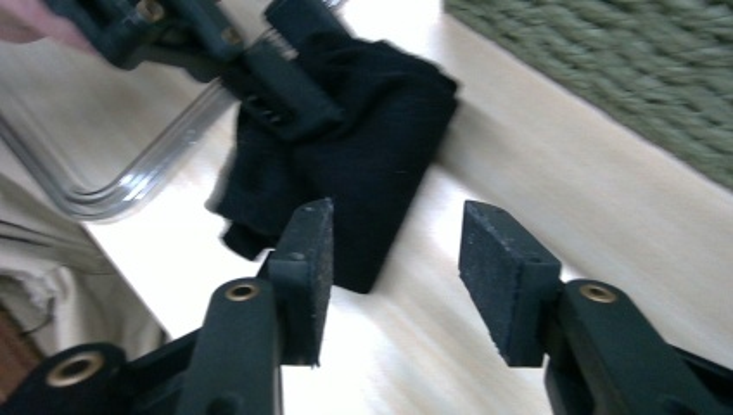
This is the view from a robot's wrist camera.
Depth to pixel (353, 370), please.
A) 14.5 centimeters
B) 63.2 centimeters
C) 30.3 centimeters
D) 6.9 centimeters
A
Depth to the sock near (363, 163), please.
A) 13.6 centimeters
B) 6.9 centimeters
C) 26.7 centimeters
A
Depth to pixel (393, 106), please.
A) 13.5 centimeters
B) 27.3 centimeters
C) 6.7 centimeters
A
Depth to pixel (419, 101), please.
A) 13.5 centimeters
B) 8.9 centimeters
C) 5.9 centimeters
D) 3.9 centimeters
A
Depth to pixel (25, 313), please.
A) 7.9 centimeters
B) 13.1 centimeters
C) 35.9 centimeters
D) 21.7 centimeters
D
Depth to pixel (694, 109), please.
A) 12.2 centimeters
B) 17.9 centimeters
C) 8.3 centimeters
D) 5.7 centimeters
A
